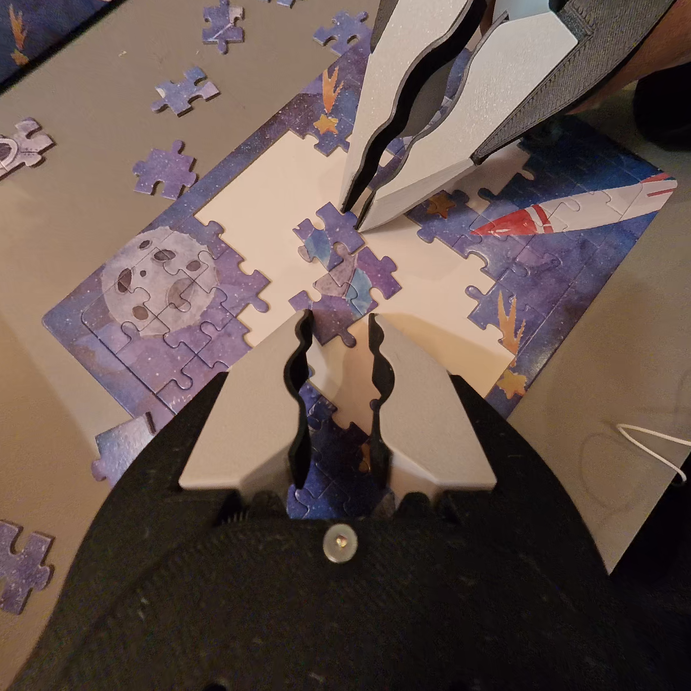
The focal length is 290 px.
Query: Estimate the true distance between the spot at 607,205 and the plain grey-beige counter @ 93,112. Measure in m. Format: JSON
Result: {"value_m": 0.320}
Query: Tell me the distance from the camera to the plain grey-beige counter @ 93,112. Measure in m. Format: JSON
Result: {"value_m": 0.184}
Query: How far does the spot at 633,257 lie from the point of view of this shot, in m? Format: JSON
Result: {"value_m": 0.163}
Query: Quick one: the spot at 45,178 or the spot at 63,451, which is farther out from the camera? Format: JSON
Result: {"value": "spot at 45,178"}
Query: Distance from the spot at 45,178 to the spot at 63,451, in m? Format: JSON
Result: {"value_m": 0.160}
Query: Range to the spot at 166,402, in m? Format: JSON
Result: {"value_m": 0.146}
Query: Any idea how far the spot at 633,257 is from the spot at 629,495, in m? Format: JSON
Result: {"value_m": 0.127}
